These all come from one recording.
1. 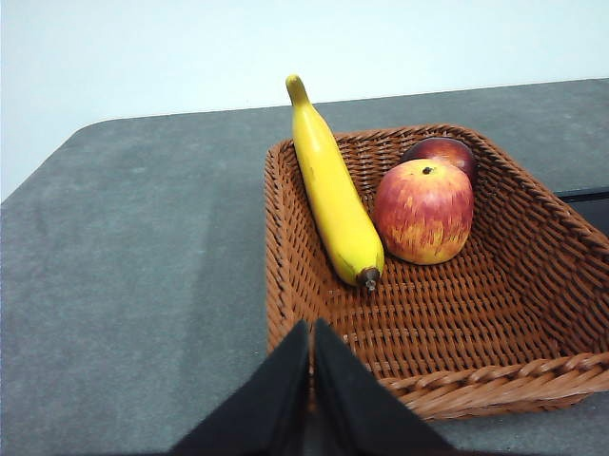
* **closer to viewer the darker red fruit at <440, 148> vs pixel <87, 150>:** darker red fruit at <440, 148>
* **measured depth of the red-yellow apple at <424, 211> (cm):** 28.9
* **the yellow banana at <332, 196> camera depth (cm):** 32.3
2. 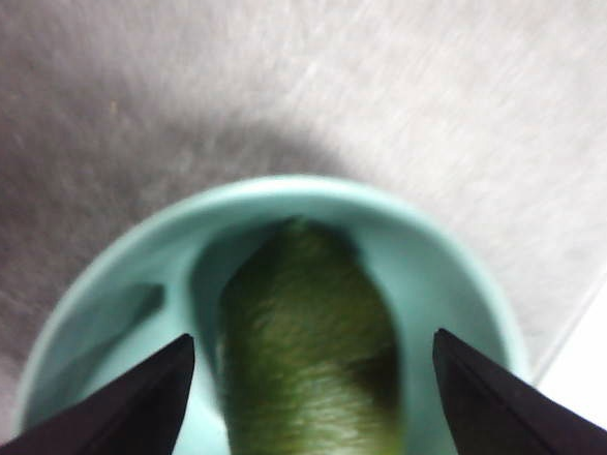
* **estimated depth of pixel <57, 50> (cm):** 14.9
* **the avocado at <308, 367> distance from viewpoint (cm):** 11.4
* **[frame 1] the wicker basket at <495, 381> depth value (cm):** 18.0
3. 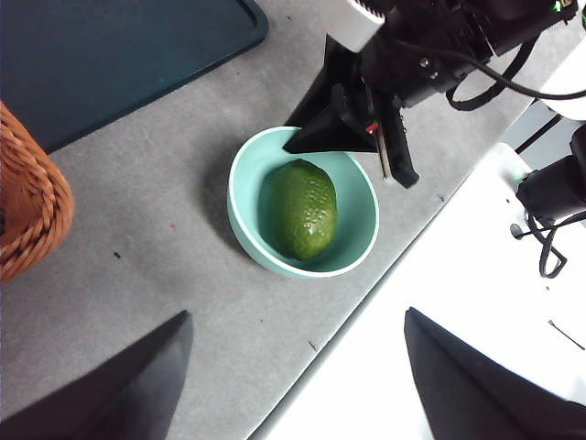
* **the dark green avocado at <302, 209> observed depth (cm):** 31.2
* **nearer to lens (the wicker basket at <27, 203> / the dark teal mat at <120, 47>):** wicker basket
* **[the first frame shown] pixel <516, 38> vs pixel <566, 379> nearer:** pixel <566, 379>
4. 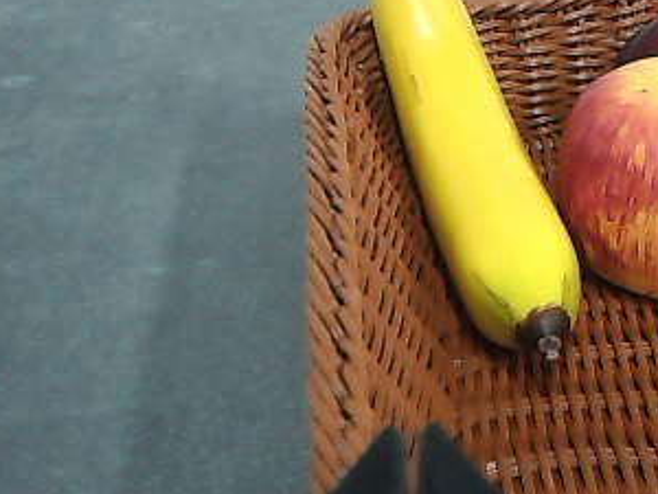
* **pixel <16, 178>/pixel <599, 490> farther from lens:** pixel <16, 178>
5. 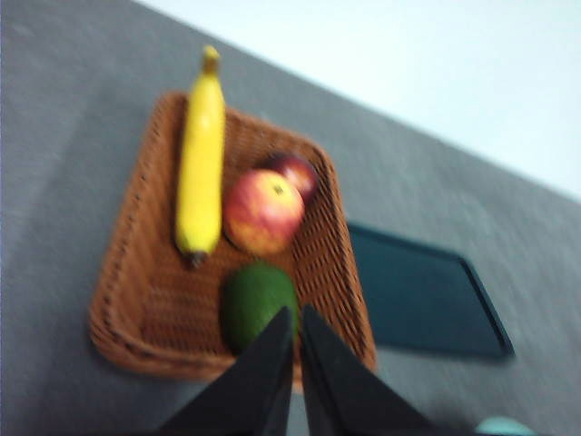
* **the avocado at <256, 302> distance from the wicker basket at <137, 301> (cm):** 8.2
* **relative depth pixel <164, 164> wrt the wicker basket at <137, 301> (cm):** 6.8
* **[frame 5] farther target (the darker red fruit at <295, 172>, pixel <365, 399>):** darker red fruit at <295, 172>
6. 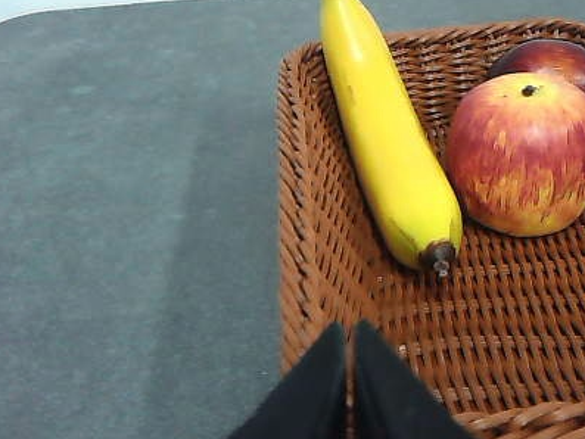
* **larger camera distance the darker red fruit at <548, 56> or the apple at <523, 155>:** darker red fruit
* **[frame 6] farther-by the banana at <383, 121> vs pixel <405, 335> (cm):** 4.5
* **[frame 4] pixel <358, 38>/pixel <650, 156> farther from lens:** pixel <358, 38>
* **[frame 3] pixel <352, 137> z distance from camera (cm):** 30.2
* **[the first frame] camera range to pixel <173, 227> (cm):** 40.7
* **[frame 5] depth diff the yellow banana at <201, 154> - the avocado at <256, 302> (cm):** 7.0
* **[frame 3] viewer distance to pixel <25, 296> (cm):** 25.8
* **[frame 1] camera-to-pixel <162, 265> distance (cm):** 35.8
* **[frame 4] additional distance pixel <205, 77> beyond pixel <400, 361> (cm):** 26.1
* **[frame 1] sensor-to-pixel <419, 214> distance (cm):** 29.0
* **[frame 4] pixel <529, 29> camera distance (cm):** 39.7
